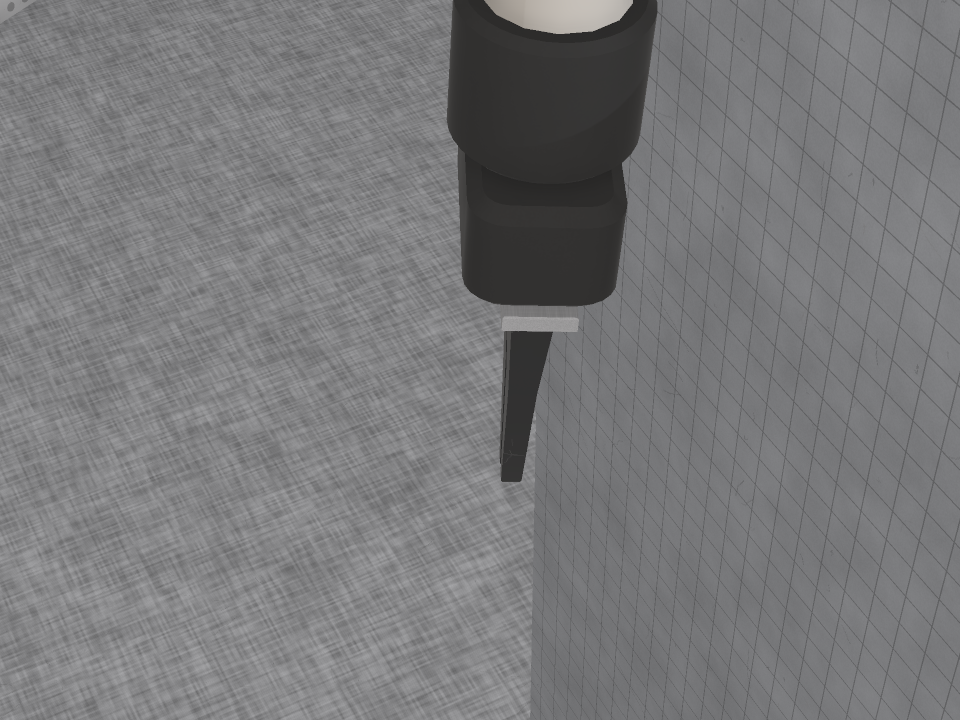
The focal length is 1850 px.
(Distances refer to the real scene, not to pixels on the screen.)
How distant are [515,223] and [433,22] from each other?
7.468ft

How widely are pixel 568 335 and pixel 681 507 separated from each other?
0.433 ft

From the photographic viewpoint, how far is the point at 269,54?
8.896 ft

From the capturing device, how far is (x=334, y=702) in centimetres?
188.7

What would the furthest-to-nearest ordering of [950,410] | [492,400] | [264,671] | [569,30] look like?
1. [492,400]
2. [264,671]
3. [950,410]
4. [569,30]

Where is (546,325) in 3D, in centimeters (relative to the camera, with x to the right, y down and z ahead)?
(2.0, -1.1, 56.8)

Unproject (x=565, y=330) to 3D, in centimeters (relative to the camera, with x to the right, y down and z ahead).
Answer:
(2.6, -0.9, 56.9)

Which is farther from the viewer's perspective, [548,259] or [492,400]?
[492,400]

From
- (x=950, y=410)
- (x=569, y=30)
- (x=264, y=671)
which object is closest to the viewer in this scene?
(x=569, y=30)

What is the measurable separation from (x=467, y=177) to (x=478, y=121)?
0.022m

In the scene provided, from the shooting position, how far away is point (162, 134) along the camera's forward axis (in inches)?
101.37

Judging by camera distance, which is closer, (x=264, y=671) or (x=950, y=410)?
(x=950, y=410)

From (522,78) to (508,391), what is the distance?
0.138 meters

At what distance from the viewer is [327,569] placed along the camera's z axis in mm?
2013

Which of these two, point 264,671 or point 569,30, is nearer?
point 569,30

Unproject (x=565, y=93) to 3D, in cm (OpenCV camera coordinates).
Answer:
(2.4, -7.6, 52.4)

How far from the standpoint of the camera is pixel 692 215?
0.900 m

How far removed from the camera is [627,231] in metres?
0.974

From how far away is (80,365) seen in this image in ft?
7.364

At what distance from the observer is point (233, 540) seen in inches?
80.44

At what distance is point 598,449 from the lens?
1113 mm

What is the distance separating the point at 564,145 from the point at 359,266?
184.5 centimetres

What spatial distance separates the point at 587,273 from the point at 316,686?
140.9 cm
